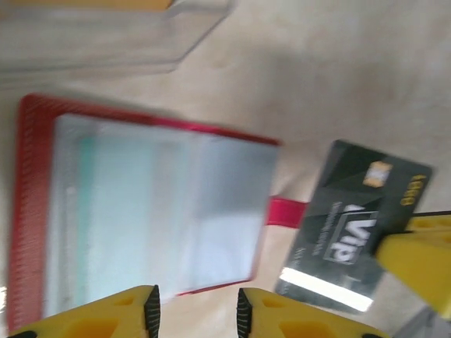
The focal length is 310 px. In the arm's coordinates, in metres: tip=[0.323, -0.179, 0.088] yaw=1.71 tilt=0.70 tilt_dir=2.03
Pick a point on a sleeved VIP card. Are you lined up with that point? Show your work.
Sleeved VIP card: pixel (368, 192)
Going straight down, the gripper lands at: (113, 236)
Gap right in the image ≈ 0.101 m
Gap up in the image ≈ 0.018 m
Image right, in the arm's axes = (cos(yaw), sin(yaw)) = (cos(1.71), sin(1.71)) = (-0.139, 0.990)
Image up, in the arm's axes = (-sin(yaw), cos(yaw)) = (-0.990, -0.139)
Move = gap right · image right + gap up · image up = 0.101 · (-0.139, 0.990) + 0.018 · (-0.990, -0.139) = (-0.032, 0.097) m
New position = tip + move = (0.323, -0.179) + (-0.032, 0.097) = (0.291, -0.082) m
Distance to move = √((-0.032)² + 0.097²) = 0.102 m
Lined up (within 0.02 m)? 0.102 ≥ 0.02, so no
